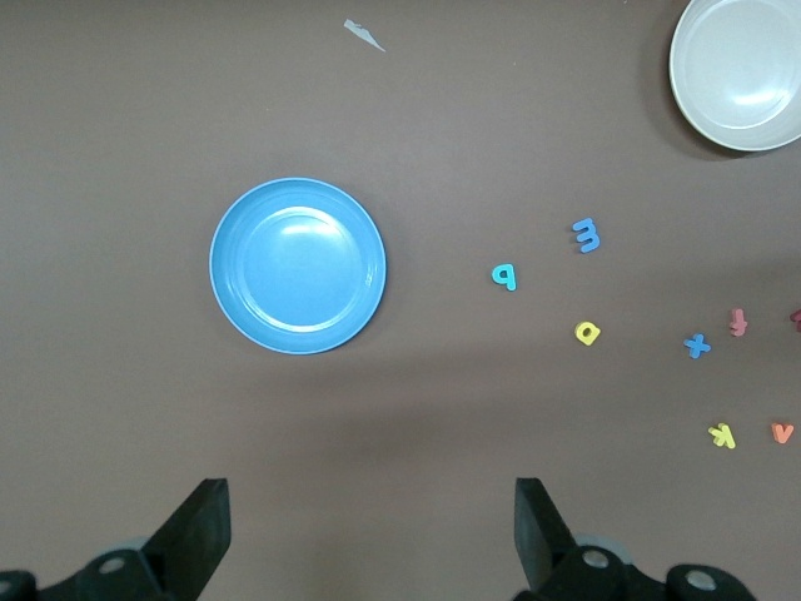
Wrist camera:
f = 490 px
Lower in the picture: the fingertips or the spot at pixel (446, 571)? the spot at pixel (446, 571)
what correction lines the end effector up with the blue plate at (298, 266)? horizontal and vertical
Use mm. 112 millimeters left and 73 millimeters up
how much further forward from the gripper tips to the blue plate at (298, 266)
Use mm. about 401 millimeters
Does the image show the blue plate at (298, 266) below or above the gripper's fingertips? above
